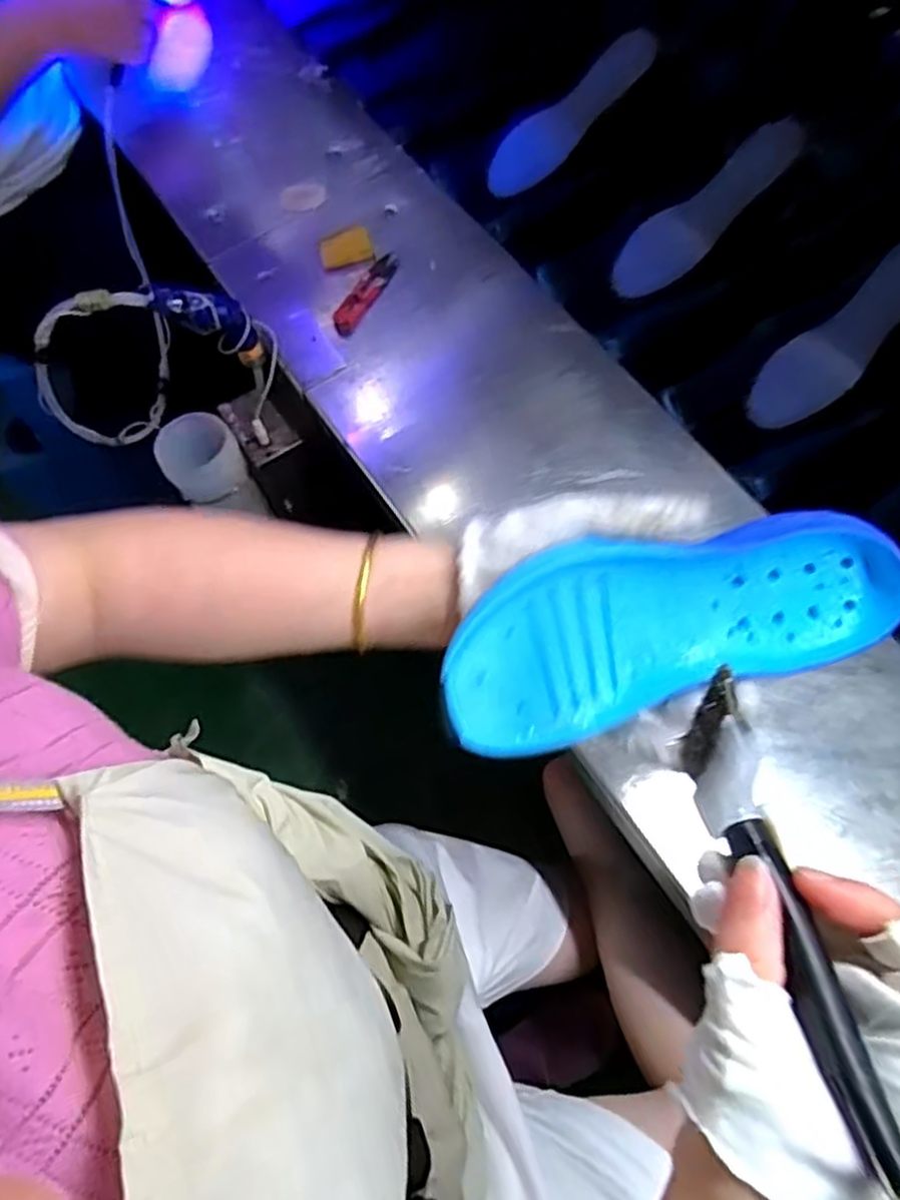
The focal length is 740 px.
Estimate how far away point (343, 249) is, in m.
0.708
